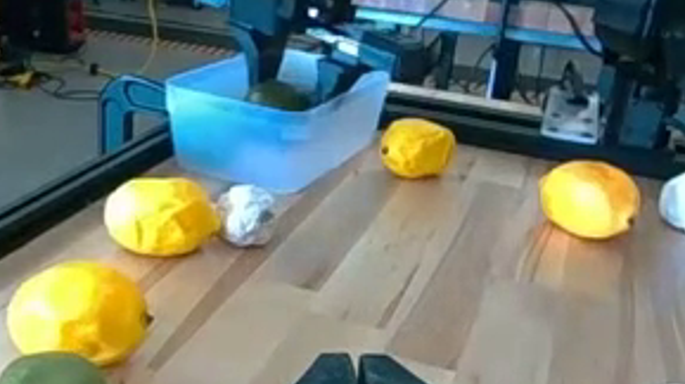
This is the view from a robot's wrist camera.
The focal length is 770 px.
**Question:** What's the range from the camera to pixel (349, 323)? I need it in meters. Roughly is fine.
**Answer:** 0.42 meters

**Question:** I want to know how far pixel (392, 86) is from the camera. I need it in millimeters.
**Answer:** 904 millimeters

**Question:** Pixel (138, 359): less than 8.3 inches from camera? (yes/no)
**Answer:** no

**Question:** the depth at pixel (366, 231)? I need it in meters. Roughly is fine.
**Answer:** 0.54 meters

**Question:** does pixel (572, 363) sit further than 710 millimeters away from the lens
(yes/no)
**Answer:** no

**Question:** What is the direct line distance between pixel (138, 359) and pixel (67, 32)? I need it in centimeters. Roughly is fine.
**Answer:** 424 centimeters

